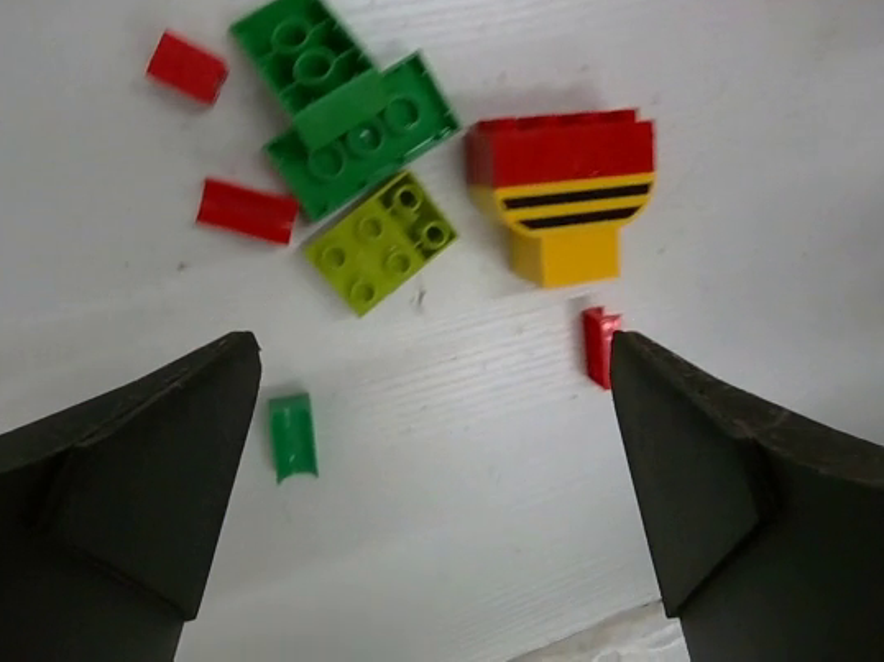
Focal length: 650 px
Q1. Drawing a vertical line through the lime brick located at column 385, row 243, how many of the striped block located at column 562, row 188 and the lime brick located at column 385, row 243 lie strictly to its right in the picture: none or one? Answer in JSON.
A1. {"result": "one"}

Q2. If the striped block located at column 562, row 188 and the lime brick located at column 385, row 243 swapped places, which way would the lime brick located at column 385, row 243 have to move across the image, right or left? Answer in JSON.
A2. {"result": "right"}

